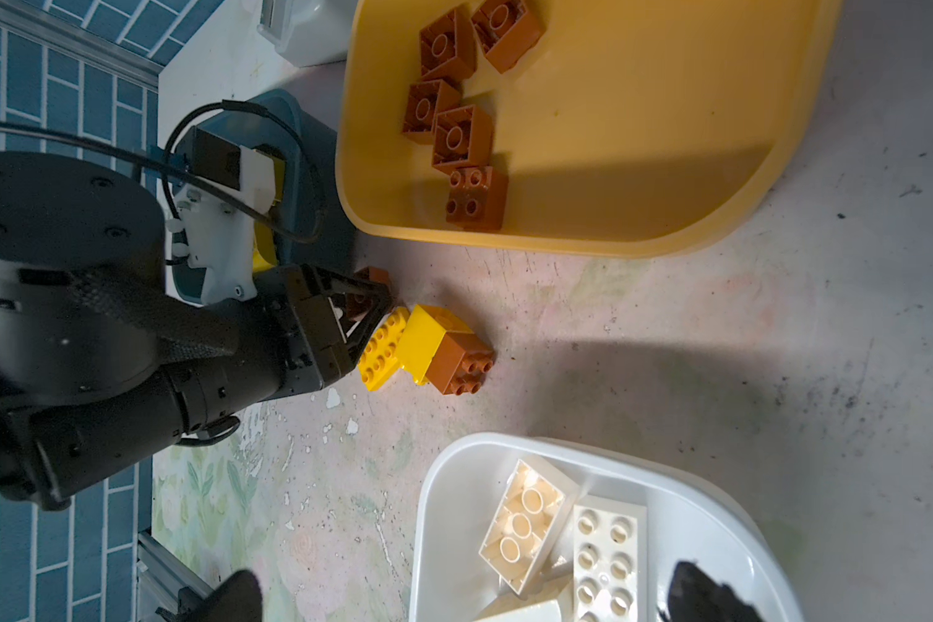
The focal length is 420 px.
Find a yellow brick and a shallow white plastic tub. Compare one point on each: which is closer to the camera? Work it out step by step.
Yellow brick: pixel (379, 364), depth ~ 32.3 cm
Shallow white plastic tub: pixel (680, 536), depth ~ 20.4 cm
Compare the depths: 20.4 < 32.3
Closer: shallow white plastic tub
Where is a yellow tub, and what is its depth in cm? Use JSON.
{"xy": [651, 111], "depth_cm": 21.5}
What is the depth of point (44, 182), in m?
0.14
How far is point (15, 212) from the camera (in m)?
0.13
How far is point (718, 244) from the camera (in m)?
0.20
